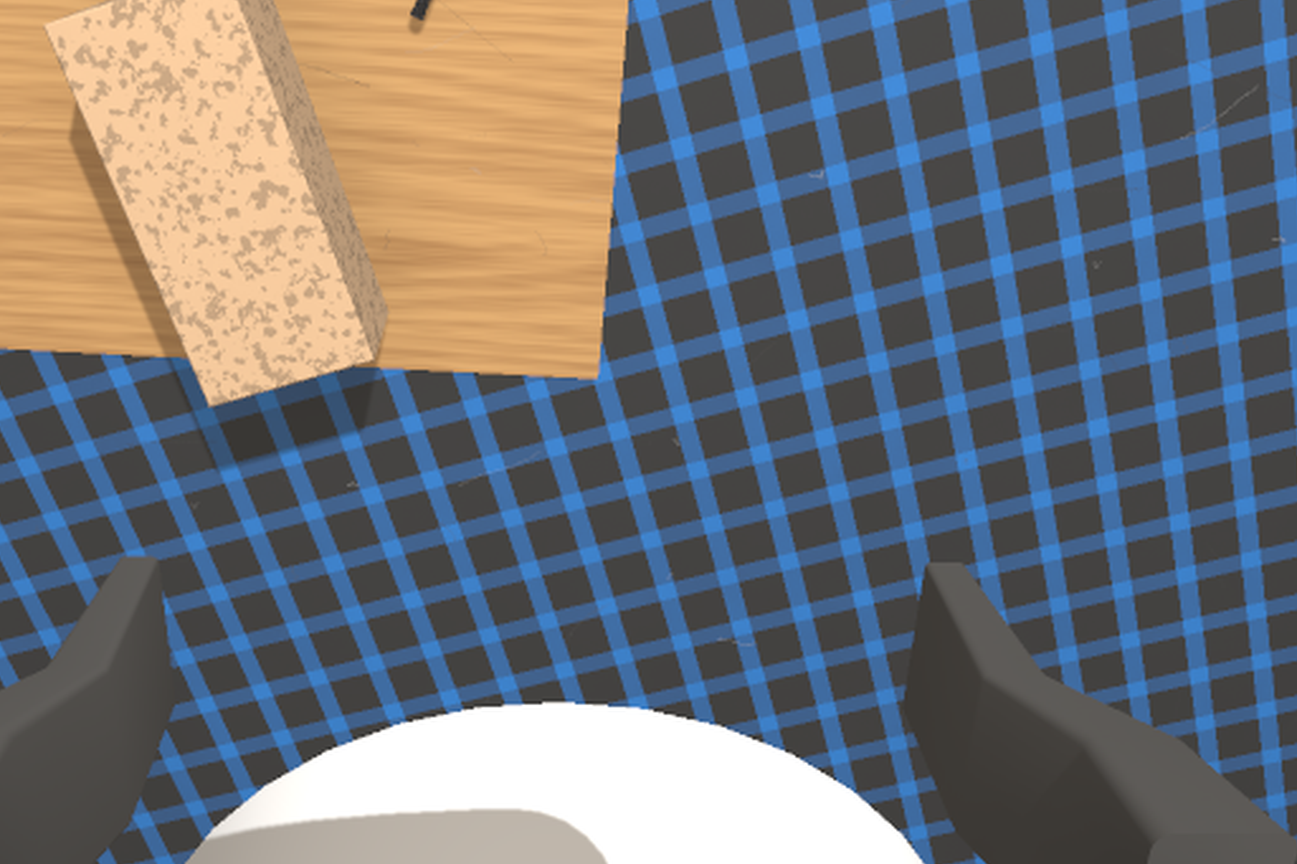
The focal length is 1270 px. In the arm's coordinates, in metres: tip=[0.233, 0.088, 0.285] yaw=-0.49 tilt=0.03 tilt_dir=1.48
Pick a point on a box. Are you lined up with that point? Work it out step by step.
Box: pixel (226, 178)
Where the gripper would land: (534, 129)
Error right in the picture ≈ -0.094 m
Error up in the picture ≈ -0.006 m
Picture right, in the arm's axes = (cos(yaw), sin(yaw)) = (cos(-0.49), sin(-0.49)) = (0.882, -0.471)
Picture up, in the arm's axes = (-sin(yaw), cos(yaw)) = (0.471, 0.882)
Move = error right × picture right + error up × picture up = -0.094 × (0.882, -0.471) + (-0.006) × (0.471, 0.882) = (-0.086, 0.039) m
Target = tip + move = (0.233, 0.088) + (-0.086, 0.039) = (0.147, 0.127) m
Length of the move = √((-0.086)² + 0.039²) = 0.094 m
Lined up (within 0.02 m)? 0.094 ≥ 0.02, so no
